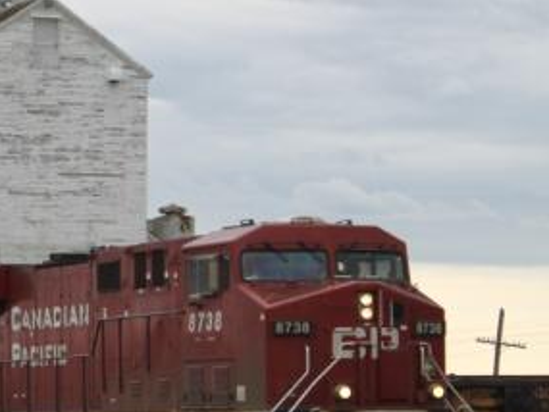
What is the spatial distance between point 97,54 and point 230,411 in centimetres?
3588

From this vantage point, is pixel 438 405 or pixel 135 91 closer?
pixel 438 405

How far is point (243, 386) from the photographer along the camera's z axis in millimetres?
32342

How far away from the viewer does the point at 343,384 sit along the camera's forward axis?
105 feet

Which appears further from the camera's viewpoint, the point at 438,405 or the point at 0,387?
the point at 0,387

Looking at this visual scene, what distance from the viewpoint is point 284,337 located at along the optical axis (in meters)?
31.8

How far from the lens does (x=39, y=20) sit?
2626 inches

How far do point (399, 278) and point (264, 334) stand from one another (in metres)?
2.92

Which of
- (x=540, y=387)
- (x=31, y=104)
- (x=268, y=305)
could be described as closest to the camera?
(x=268, y=305)

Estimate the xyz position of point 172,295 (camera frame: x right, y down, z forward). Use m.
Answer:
(-1.58, 1.39, 34.42)

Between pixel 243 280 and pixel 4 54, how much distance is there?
3480 centimetres

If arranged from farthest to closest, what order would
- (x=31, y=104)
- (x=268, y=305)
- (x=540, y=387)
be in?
(x=31, y=104), (x=540, y=387), (x=268, y=305)

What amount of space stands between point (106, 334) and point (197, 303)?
146 inches

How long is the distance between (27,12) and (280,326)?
119 ft

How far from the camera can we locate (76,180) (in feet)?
219

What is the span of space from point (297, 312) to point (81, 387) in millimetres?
6974

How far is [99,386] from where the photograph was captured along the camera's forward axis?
3703 cm

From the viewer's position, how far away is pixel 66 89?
66.9 m

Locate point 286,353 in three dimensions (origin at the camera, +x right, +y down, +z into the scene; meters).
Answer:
(0.17, 2.11, 31.87)

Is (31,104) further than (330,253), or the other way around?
(31,104)

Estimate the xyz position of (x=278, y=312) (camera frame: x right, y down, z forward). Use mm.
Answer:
(55, 1533, 31860)

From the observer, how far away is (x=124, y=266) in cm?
3624

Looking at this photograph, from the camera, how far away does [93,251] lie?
3775cm
